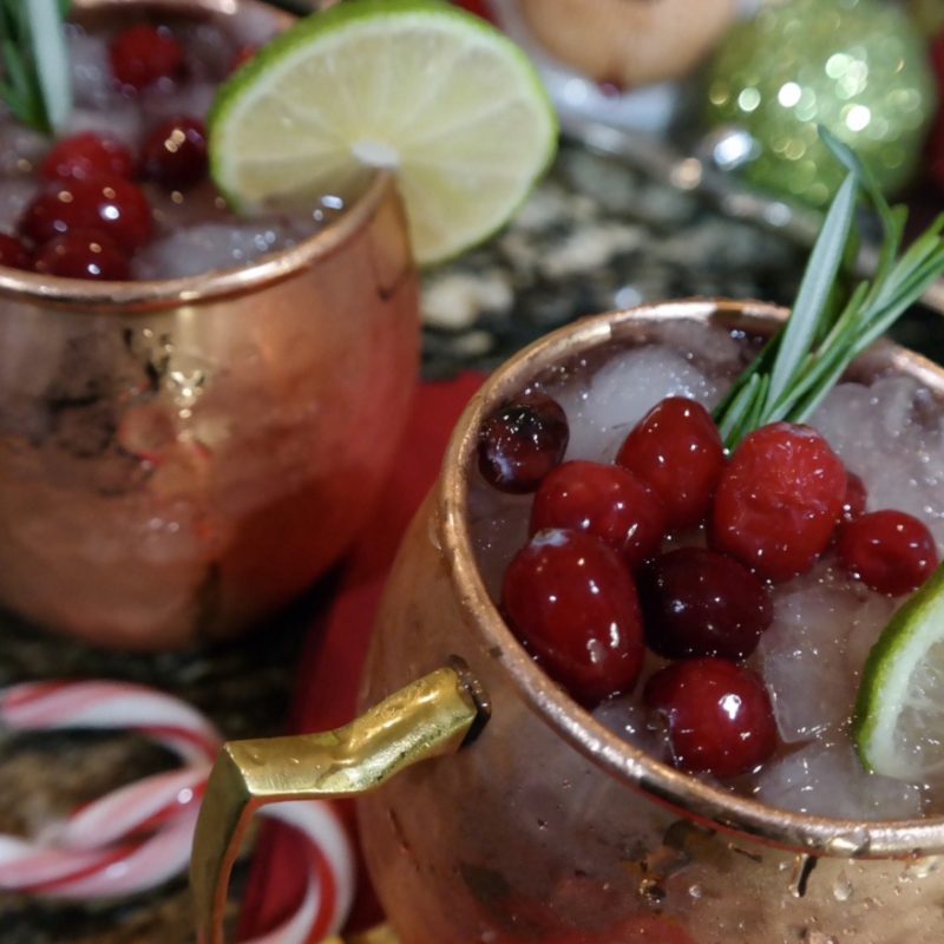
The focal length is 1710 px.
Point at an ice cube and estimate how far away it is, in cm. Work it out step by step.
Position in the image: (814, 651)
Endpoints: (795, 741), (828, 569)
Apparent span = √((828 − 795)² + (741 − 569)²) = 175 px
Actual span ≈ 2.1 cm
Depth = focal length × actual span ÷ apparent span = 1710 × 2.1 ÷ 175 = 20.5 cm
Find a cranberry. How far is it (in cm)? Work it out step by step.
Position in the image: (576, 613)
Endpoints: (537, 533), (616, 692)
Apparent span = √((616 − 537)² + (692 − 533)²) = 178 px
Actual span ≈ 1.9 cm
Depth = focal length × actual span ÷ apparent span = 1710 × 1.9 ÷ 178 = 18.3 cm
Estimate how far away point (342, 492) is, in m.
0.268
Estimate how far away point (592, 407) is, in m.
0.223
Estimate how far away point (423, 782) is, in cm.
19.5
